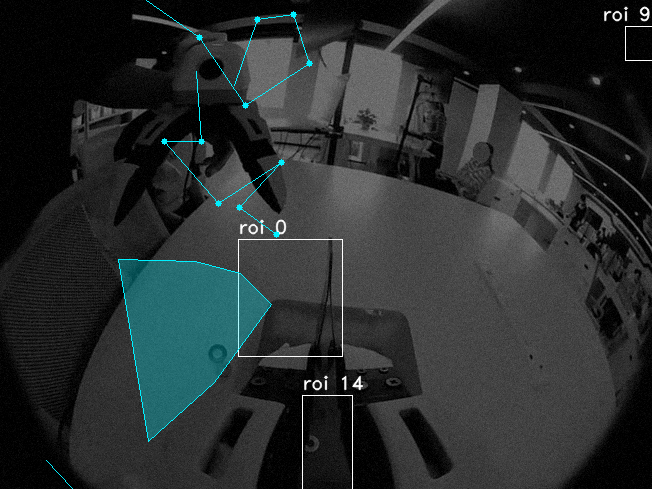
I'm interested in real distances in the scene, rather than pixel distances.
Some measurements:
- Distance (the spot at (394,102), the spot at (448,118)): 114.1 cm
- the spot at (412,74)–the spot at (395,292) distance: 420.6 cm
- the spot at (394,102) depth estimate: 302.3 cm
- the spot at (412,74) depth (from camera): 267.5 cm
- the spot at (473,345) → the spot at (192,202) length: 100.1 cm
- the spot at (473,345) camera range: 21.4 cm
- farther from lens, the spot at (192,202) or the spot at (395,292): The spot at (192,202)
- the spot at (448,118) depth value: 309.0 cm
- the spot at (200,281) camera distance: 23.4 cm
